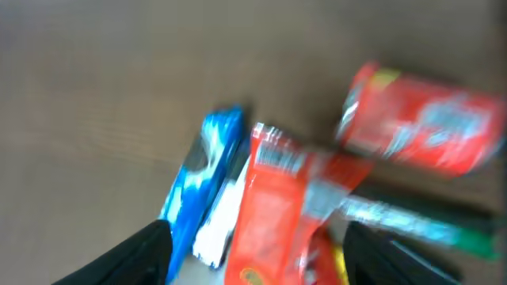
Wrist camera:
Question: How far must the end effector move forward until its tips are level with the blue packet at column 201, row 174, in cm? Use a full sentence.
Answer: The approach-axis offset between the TCP and the blue packet at column 201, row 174 is 13.2 centimetres.

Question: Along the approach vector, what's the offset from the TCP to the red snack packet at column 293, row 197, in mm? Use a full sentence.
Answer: Along the gripper's pointing direction, the red snack packet at column 293, row 197 lies ahead of the fingertips by 100 millimetres.

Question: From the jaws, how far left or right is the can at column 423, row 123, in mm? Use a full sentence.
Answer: The left/right gap between the gripper fingers and the can at column 423, row 123 measures 124 millimetres right.

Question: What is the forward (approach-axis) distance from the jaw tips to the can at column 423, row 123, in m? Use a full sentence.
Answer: Depth-wise, along the approach, the can at column 423, row 123 lies in front of the fingers by 0.104 metres.

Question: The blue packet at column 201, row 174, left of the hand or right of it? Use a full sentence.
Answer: In this image, the blue packet at column 201, row 174 sits on the gripper's left.

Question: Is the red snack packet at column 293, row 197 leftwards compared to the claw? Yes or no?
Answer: no

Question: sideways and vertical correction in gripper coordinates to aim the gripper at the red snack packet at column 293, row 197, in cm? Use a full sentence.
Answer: Aligning the claw with the red snack packet at column 293, row 197 in the gripper's own frame takes 3.2 centimetres right and 6.2 centimetres down.

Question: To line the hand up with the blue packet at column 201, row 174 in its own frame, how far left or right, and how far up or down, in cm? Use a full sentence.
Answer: The sideways and vertical offset from the gripper's axis to the blue packet at column 201, row 174 is 5.0 centimetres left and 6.0 centimetres down.

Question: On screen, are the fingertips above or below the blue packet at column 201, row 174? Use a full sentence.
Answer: The fingertips appear below the blue packet at column 201, row 174 in the picture.

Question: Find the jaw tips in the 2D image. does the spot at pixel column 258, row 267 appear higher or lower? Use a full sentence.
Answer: The spot at pixel column 258, row 267 is lower in the 2D image.

